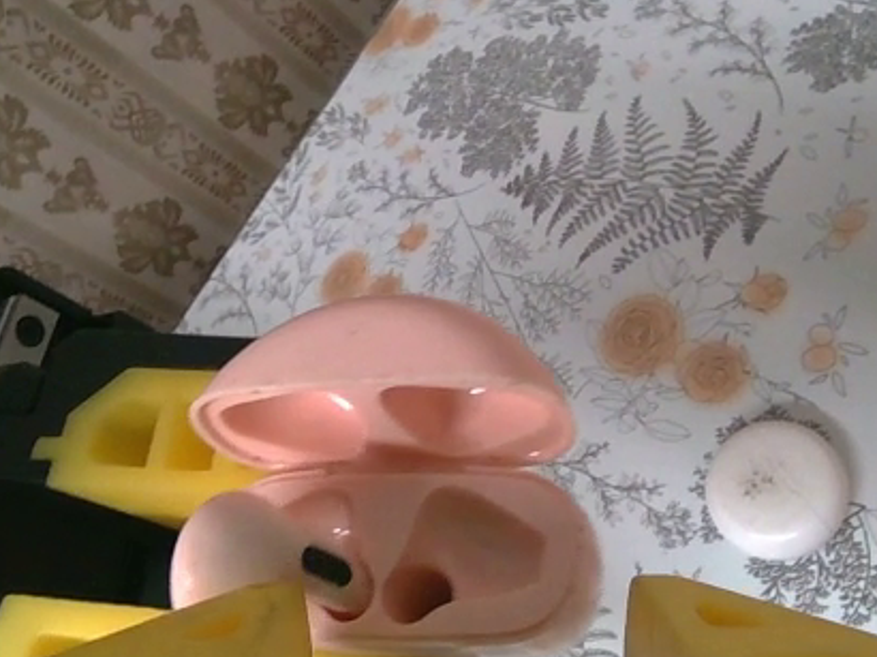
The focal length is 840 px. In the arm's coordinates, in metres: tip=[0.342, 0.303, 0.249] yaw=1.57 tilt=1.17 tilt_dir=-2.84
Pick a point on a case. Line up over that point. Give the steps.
Case: at (396, 416)
Going straight down, the gripper lands at: (483, 623)
Error right in the picture ~ -0.001 m
Error up in the picture ~ 0.021 m
Picture right, in the arm's axes = (cos(yaw), sin(yaw)) = (cos(1.57), sin(1.57)) = (0.001, 1.000)
Picture up, in the arm's axes = (-sin(yaw), cos(yaw)) = (-1.000, 0.001)
Move = error right * picture right + error up * picture up = -0.001 * (0.001, 1.000) + 0.021 * (-1.000, 0.001) = (-0.021, -0.001) m
New position = tip + move = (0.342, 0.303) + (-0.021, -0.001) = (0.321, 0.302) m
Length of the move = sqrt((-0.021)**2 + (-0.001)**2) = 0.021 m
Already lined up (within 0.02 m)? 0.021 >= 0.02, so no
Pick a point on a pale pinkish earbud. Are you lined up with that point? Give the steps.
Pale pinkish earbud: at (234, 544)
Going straight down, the gripper lands at: (483, 623)
Error right in the picture ~ -0.019 m
Error up in the picture ~ 0.007 m
Picture right, in the arm's axes = (cos(yaw), sin(yaw)) = (cos(1.57), sin(1.57)) = (0.001, 1.000)
Picture up, in the arm's axes = (-sin(yaw), cos(yaw)) = (-1.000, 0.001)
Move = error right * picture right + error up * picture up = -0.019 * (0.001, 1.000) + 0.007 * (-1.000, 0.001) = (-0.007, -0.019) m
New position = tip + move = (0.342, 0.303) + (-0.007, -0.019) = (0.335, 0.284) m
Length of the move = sqrt((-0.007)**2 + (-0.019)**2) = 0.02025 m
Lined up (within 0.02 m)? 0.02025 >= 0.02, so no
